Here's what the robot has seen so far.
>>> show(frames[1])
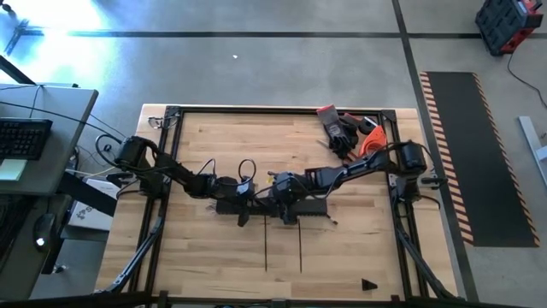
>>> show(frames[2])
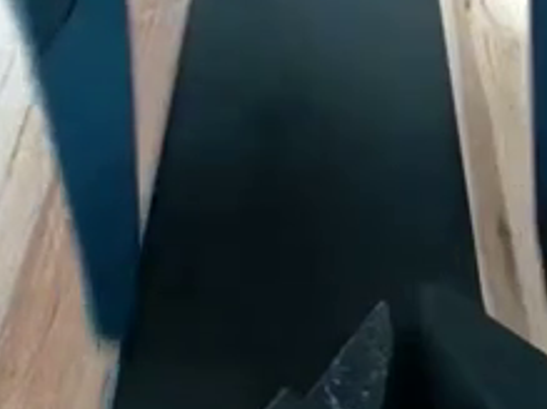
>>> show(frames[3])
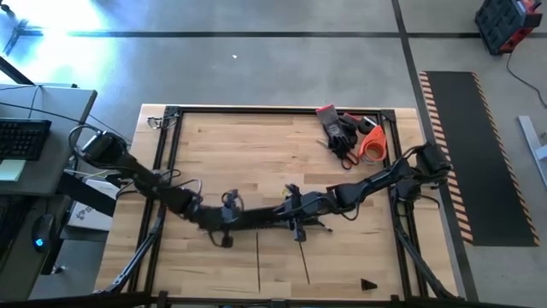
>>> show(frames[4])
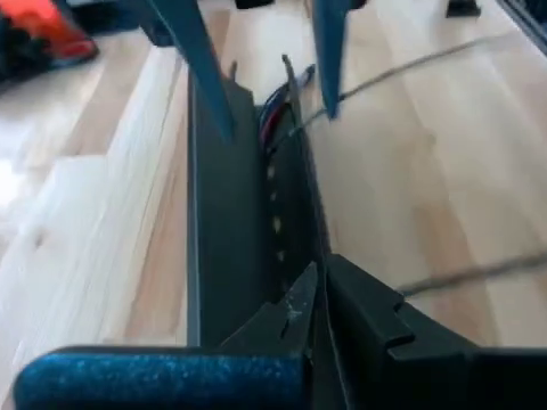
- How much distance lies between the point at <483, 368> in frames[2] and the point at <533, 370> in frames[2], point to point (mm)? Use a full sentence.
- The direct distance between the point at <483, 368> in frames[2] and the point at <533, 370> in frames[2] works out to 5 mm.
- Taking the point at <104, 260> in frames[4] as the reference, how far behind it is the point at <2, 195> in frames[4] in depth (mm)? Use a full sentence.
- Subtracting the depth of the point at <104, 260> in frames[4] from that of the point at <2, 195> in frames[4] gives 52 mm.
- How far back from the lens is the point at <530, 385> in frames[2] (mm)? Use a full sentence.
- The point at <530, 385> in frames[2] lies at roughly 74 mm from the camera.
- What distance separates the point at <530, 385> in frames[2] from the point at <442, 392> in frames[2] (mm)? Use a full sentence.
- The distance of the point at <530, 385> in frames[2] from the point at <442, 392> in frames[2] is about 12 mm.
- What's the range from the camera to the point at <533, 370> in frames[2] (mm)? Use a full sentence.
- The point at <533, 370> in frames[2] appears at a camera distance of 77 mm.
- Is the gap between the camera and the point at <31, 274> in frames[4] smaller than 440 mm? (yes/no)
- yes
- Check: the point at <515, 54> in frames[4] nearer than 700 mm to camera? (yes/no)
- yes
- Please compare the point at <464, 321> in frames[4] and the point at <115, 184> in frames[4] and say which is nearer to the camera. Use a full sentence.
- Between the point at <464, 321> in frames[4] and the point at <115, 184> in frames[4], the one closer to the camera is the point at <464, 321> in frames[4].
